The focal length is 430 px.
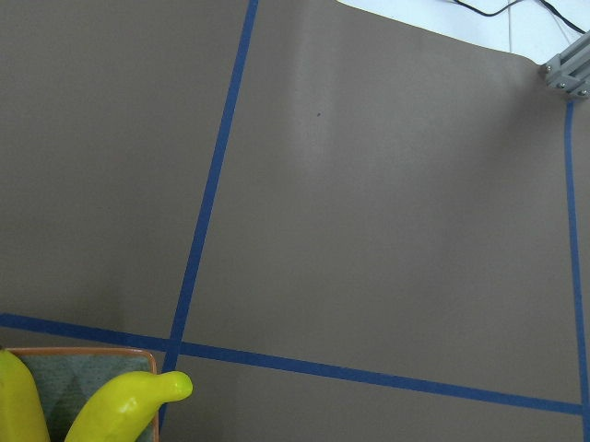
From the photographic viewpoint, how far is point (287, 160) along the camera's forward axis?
418mm

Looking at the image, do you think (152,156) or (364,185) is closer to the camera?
(152,156)

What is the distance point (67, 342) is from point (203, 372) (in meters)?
0.107

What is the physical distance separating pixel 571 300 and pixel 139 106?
0.477 m

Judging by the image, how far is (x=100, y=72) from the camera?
1.314 feet

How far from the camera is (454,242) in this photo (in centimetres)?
43.5

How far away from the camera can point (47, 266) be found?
13.56 inches

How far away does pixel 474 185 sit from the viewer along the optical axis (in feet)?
1.508

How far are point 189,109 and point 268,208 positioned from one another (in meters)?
0.123

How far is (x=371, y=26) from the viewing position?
1.605 ft

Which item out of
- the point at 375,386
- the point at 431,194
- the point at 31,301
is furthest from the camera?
the point at 431,194

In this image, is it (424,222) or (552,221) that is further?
(552,221)

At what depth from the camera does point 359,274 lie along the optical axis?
0.402 metres

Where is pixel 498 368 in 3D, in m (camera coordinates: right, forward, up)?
(0.194, 0.407, -0.139)

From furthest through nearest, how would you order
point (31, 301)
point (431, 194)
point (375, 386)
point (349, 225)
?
1. point (431, 194)
2. point (349, 225)
3. point (375, 386)
4. point (31, 301)

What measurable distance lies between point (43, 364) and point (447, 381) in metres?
0.329

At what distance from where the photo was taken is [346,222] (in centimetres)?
41.4

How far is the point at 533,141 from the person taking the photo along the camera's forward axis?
496 millimetres

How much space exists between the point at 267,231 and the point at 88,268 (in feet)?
0.502

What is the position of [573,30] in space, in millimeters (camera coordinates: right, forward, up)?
(466, 710, 322)

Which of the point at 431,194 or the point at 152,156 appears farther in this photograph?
the point at 431,194

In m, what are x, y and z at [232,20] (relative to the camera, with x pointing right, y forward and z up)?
(-0.065, 0.449, 0.213)

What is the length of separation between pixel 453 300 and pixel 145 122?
338 mm
